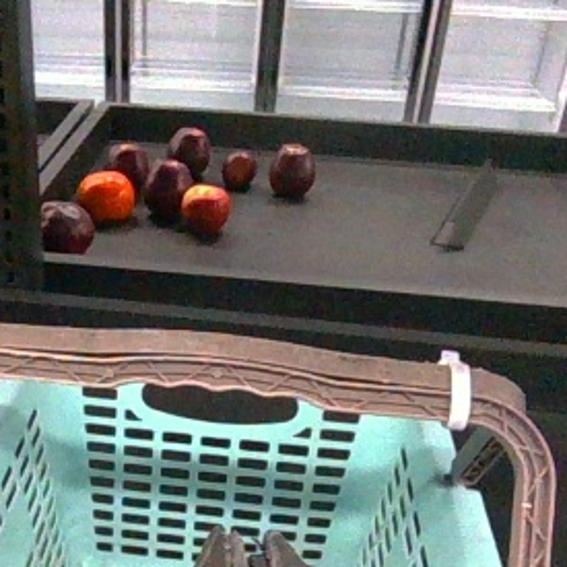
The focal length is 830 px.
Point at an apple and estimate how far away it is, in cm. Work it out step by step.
Position in the image: (207, 205)
Opposite edges: (206, 184), (206, 238)
Apparent size = 238 - 184 = 54 px
Actual size ≈ 7.9 cm
Distance from the camera = focal length * actual size / apparent size = 830 * 7.9 / 54 = 121.4 cm
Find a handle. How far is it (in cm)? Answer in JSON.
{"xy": [337, 380], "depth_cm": 34.4}
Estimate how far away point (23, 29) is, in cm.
78.5
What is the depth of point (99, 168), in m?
1.462
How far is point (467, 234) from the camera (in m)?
1.251
